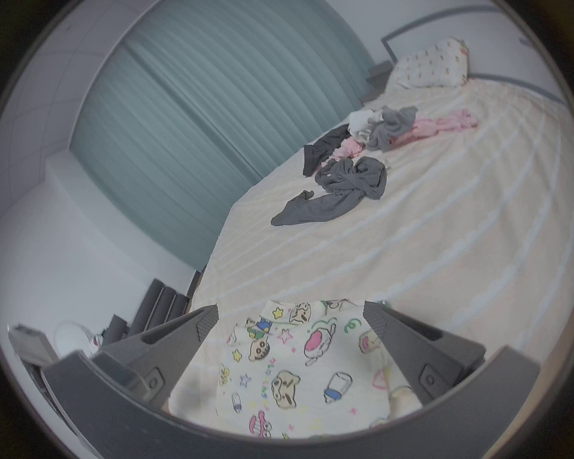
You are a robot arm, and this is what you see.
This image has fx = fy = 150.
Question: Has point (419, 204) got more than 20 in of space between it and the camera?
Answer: No.

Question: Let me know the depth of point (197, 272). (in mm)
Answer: I'd say 2118 mm.

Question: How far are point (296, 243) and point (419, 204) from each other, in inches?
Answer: My estimate is 11.4 in.

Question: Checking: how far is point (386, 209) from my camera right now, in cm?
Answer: About 27.6 cm from the camera.

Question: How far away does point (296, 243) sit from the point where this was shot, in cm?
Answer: I'd say 40.0 cm.

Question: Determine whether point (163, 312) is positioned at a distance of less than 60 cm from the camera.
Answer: No.

